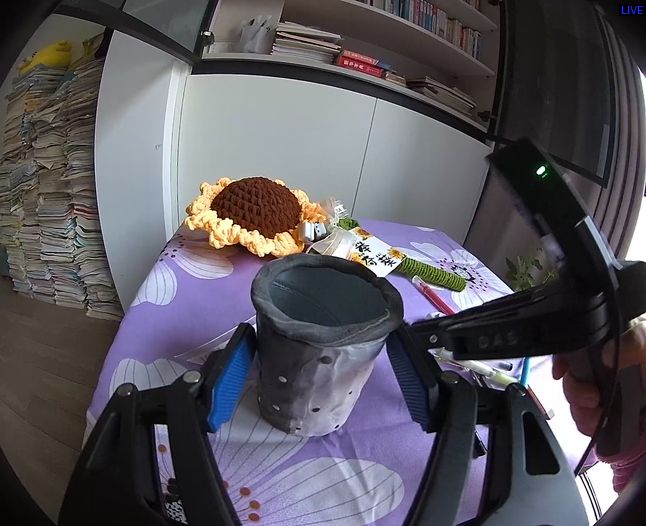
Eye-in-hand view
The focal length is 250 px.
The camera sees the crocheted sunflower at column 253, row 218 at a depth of 291 millimeters.
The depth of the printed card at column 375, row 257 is 318 millimeters.
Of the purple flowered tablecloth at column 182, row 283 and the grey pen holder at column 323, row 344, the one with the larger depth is the purple flowered tablecloth.
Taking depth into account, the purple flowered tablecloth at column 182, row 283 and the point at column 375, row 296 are 217 millimeters apart.
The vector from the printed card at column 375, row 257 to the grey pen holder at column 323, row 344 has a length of 243 millimeters.
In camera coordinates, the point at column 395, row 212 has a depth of 777 millimeters.
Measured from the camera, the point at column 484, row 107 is 679 millimeters away.
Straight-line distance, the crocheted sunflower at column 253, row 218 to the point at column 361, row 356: 239 millimeters.
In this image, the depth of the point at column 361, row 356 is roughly 95 millimeters.
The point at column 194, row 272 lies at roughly 262 millimeters from the camera.
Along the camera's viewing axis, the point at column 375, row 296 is 122 millimeters out.
